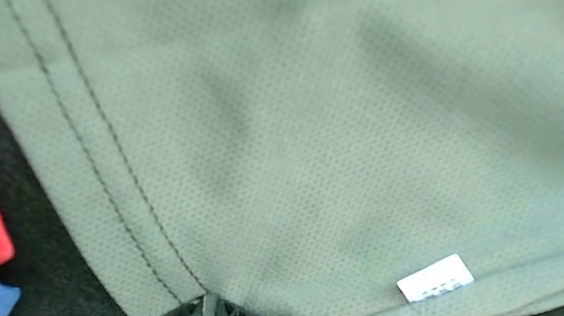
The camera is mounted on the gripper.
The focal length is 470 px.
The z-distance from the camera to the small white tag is 14.9 centimetres.
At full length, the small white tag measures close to 2.2 centimetres.
